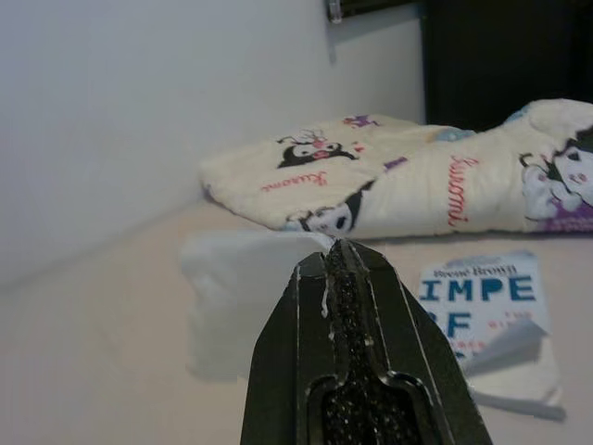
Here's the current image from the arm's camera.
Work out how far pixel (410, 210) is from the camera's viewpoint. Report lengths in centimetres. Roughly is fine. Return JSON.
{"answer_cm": 59}
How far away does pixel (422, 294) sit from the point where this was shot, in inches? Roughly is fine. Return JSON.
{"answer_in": 19}
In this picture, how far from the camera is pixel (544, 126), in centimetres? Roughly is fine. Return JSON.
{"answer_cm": 66}
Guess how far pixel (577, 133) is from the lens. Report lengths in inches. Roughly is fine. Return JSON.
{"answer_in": 24}
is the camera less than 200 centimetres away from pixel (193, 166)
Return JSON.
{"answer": true}
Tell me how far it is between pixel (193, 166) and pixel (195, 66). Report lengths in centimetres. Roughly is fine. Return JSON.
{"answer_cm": 23}
